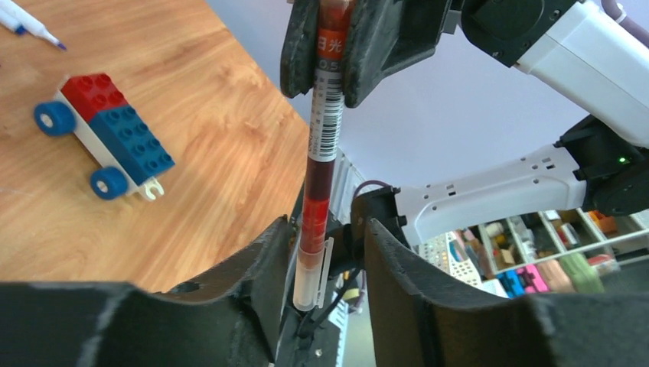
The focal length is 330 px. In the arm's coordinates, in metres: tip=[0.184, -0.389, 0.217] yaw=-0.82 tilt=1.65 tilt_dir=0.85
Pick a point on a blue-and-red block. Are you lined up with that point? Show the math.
Blue-and-red block: pixel (91, 92)
Spot straight below the gripper: (116, 338)
Error right in the picture ≈ -0.115 m
Error up in the picture ≈ 0.144 m
Picture right, in the arm's axes = (cos(yaw), sin(yaw)) = (cos(-0.82), sin(-0.82)) = (0.682, -0.731)
Picture up, in the arm's axes = (-sin(yaw), cos(yaw)) = (0.731, 0.682)
Move = error right × picture right + error up × picture up = -0.115 × (0.682, -0.731) + 0.144 × (0.731, 0.682) = (0.027, 0.182) m
Goal = tip + move = (0.184, -0.389) + (0.027, 0.182) = (0.211, -0.207) m
Distance to move = √(0.027² + 0.182²) = 0.184 m
Lined up (within 0.02 m)? 0.184 ≥ 0.02, so no
